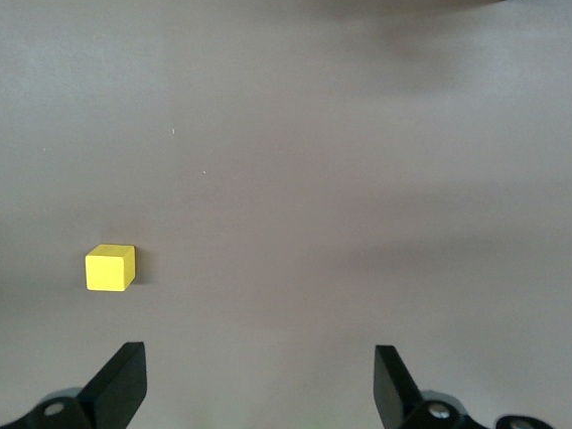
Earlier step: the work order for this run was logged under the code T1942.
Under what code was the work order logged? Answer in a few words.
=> T1942
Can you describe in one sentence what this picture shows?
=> A small yellow cube sits on a plain grey surface, with the two black fingers of an open gripper at the bottom edge.
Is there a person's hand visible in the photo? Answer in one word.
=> No
Please identify which of pixel <466, 254> and the yellow block located at <110, 268> is nearest the camera.
=> yellow block located at <110, 268>
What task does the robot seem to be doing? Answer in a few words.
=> Reaching to pick up a block
How far off is pixel <291, 250> from whoever took this picture (millimeters)?
=> 572
